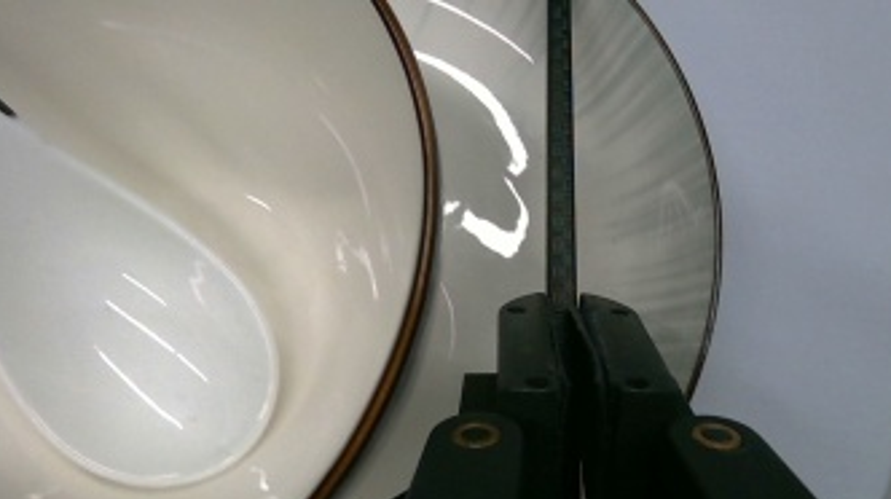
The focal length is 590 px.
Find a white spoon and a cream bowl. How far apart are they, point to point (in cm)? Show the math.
White spoon: pixel (116, 363), depth ≈ 10.5 cm
Cream bowl: pixel (213, 148), depth ≈ 12.1 cm
Difference in the image plane ≈ 4.5 cm
Depth difference = 12.1 - 10.5 = 1.6 cm
Distance = sqrt(difference in the image plane^2 + depth difference^2) = sqrt(4.5^2 + 1.6^2) = 4.8 cm
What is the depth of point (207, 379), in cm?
11.0
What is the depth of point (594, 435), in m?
0.084
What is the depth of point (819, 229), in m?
0.151
